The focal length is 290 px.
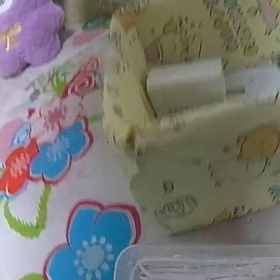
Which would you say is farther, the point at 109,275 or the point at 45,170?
the point at 45,170

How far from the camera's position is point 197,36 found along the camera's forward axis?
9.29 inches

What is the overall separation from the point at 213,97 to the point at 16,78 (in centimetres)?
35.6

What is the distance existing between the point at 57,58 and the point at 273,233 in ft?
1.296

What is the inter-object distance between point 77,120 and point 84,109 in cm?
1.7

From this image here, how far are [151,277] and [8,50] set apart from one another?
42.6cm

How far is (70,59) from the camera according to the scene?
16.31 inches

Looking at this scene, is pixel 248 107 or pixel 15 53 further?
pixel 15 53

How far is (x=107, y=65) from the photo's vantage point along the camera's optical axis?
0.530ft

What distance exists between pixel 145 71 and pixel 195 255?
0.534 ft

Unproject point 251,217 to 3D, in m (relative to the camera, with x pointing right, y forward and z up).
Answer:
(0.073, 0.176, -0.050)

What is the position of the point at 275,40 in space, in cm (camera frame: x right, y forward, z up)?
(11.5, 23.7, 9.8)

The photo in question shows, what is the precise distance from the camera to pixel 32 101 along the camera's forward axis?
372 millimetres

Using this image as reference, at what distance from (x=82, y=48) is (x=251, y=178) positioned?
0.358 metres

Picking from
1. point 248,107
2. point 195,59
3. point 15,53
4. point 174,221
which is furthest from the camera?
point 15,53

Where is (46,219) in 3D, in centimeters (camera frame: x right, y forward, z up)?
(-8.2, 23.5, -6.1)

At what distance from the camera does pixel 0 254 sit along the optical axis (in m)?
0.229

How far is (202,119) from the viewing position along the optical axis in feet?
0.358

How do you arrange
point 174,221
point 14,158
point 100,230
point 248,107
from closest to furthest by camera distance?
1. point 248,107
2. point 174,221
3. point 100,230
4. point 14,158

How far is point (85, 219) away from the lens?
220mm

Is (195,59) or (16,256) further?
(195,59)

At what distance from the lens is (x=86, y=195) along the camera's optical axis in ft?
0.770

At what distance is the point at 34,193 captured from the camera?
258mm
